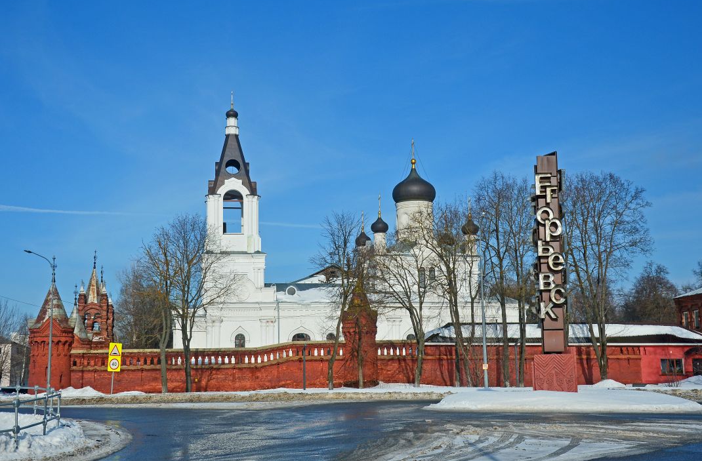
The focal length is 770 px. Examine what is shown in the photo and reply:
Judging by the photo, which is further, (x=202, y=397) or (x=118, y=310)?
(x=118, y=310)

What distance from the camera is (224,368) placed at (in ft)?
129

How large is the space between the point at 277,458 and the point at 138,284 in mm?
57013

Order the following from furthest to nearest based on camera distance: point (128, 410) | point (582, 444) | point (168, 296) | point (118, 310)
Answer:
point (118, 310)
point (168, 296)
point (128, 410)
point (582, 444)

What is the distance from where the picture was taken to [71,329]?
3853 centimetres

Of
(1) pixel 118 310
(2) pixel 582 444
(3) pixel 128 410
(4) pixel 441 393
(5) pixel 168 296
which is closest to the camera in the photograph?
(2) pixel 582 444

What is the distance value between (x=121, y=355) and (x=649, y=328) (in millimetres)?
29926

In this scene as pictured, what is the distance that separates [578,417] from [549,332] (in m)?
7.47

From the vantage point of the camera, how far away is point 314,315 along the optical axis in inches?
2403

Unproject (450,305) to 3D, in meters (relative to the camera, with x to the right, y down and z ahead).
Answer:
(5.14, 3.87, 40.07)

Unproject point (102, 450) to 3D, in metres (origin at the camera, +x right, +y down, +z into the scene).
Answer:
(-4.46, 3.95, 13.85)

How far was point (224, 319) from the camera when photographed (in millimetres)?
59446

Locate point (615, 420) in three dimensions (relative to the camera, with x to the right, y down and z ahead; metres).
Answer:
(5.66, 4.08, 16.62)

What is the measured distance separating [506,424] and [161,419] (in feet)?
33.7

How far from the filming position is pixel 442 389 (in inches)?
1309

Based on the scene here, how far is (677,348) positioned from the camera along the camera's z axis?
4143cm

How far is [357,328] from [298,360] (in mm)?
3242

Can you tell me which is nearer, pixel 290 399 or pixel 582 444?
pixel 582 444

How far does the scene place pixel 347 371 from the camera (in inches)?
1474

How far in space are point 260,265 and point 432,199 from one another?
1447cm

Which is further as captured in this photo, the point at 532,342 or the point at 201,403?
the point at 532,342

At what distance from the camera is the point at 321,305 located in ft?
200

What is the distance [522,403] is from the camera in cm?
2104
